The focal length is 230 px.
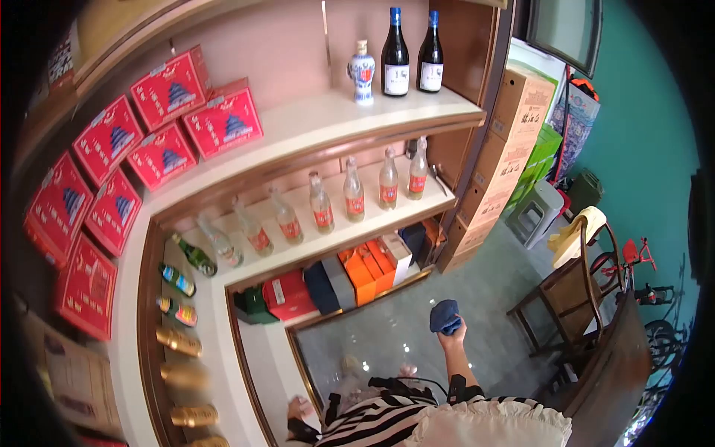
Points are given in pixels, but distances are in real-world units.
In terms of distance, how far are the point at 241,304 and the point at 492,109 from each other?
1.391 m

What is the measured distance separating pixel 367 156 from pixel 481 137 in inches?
20.58

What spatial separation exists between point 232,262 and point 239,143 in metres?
0.433

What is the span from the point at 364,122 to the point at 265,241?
0.496 meters

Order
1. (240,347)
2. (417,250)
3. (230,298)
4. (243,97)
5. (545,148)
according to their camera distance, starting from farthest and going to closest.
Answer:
(545,148) > (417,250) > (230,298) > (240,347) > (243,97)

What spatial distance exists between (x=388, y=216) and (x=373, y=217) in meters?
0.054

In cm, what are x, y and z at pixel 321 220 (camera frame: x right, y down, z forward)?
(-11.9, -2.1, 75.6)

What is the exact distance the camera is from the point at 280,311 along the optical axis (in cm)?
102.1

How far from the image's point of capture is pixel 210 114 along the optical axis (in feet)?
1.328

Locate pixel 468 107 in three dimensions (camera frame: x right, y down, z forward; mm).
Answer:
(350, -375, 588)

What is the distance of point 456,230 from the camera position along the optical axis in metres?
1.159

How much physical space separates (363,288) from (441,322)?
0.530 metres

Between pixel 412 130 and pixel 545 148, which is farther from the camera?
pixel 545 148

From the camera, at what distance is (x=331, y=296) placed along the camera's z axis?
1.112m

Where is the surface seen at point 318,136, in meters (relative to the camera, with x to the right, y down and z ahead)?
(-0.087, -0.206, 0.489)

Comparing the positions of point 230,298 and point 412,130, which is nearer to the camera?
point 412,130

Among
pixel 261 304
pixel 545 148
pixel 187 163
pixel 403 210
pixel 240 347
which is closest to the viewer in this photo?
pixel 187 163

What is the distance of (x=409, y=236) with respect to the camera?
1.032 m

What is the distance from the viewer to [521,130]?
626 millimetres

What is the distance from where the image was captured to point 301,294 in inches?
40.13

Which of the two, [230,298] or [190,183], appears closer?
[190,183]

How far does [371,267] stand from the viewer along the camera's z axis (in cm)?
105.7

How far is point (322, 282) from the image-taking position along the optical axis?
3.512 feet
